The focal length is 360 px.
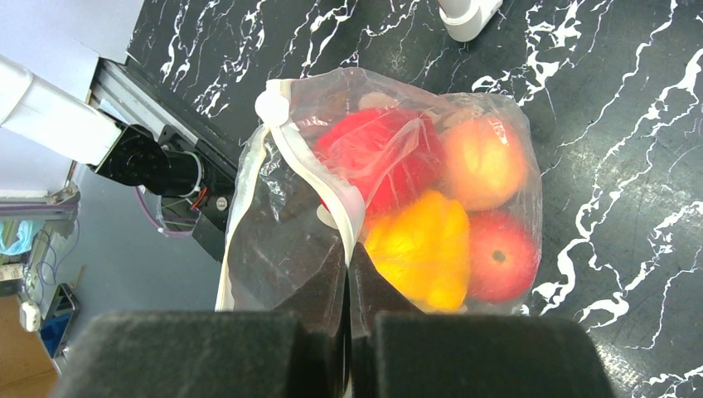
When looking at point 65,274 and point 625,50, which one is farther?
point 65,274

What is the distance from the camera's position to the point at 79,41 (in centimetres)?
60.0

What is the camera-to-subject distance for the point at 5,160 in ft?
2.005

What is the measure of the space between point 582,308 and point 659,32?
9.09 inches

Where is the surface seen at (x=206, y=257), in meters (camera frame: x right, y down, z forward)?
(-0.210, 0.079, 0.518)

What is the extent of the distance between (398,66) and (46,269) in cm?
82.7

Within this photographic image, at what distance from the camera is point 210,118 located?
518mm

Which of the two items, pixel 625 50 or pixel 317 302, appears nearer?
pixel 317 302

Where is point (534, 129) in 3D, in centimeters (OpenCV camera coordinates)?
(16.5, -6.6, 32.4)

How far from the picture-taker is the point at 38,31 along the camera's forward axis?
1.822ft

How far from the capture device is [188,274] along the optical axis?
0.536 metres

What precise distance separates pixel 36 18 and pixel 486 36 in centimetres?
65.5

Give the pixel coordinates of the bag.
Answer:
[274,225]

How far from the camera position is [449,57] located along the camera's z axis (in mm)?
359

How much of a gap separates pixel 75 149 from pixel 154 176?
83 millimetres

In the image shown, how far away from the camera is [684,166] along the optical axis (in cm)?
27.5

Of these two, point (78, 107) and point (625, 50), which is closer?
point (625, 50)

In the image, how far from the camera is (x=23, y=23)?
1.764 feet
